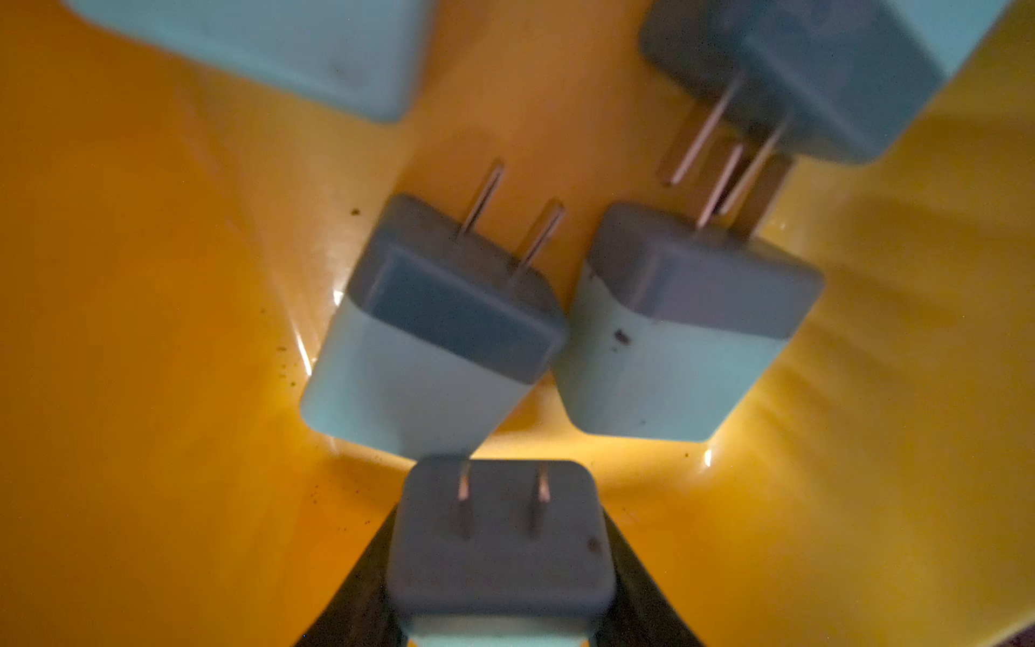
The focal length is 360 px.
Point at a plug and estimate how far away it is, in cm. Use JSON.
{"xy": [447, 333], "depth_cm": 6.4}
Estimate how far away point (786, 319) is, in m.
0.07
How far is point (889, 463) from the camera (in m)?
0.08
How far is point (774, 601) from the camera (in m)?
0.10
